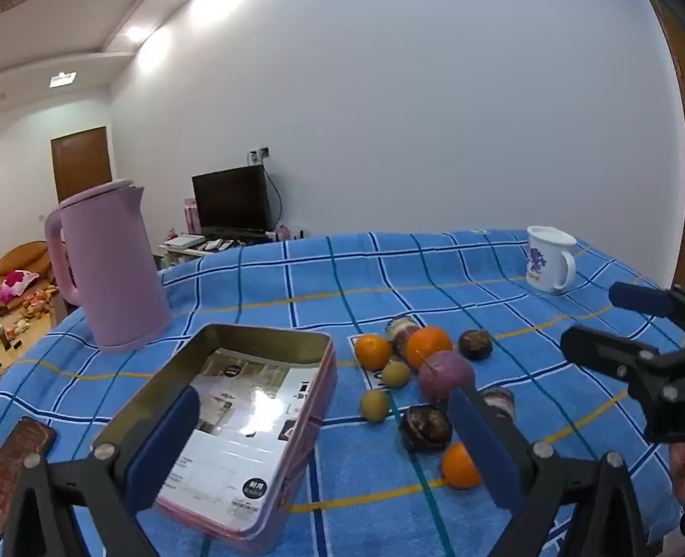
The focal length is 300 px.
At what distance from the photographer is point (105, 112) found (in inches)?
108.58

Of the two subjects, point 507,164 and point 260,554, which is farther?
point 507,164

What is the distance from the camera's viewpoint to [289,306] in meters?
0.43

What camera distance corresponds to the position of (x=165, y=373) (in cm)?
23.7

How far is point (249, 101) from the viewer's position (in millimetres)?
1725

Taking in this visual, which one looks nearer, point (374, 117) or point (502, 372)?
point (502, 372)

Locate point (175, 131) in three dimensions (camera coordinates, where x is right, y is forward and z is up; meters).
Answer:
(-1.496, 2.205, 1.383)

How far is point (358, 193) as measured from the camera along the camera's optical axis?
1.61 m

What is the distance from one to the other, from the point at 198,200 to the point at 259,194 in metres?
0.66

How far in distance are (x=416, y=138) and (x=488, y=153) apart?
0.36 meters

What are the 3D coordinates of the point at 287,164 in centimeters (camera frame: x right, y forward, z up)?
(-33.9, 177.4, 72.0)

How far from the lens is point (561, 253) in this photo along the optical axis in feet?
1.31

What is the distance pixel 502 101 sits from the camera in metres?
1.06

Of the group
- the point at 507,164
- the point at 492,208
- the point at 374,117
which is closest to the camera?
the point at 507,164

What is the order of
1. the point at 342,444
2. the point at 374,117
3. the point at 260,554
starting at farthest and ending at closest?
the point at 374,117 > the point at 342,444 > the point at 260,554

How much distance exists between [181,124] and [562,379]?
9.536 feet

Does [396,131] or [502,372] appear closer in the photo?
[502,372]

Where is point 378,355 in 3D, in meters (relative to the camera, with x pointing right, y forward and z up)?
(0.036, 0.289, -0.076)

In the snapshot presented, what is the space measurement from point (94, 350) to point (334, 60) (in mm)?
1722

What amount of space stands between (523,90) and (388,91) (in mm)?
678

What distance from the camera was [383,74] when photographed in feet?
4.22

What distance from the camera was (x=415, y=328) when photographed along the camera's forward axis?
30.8 cm

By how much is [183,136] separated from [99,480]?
9.266 ft
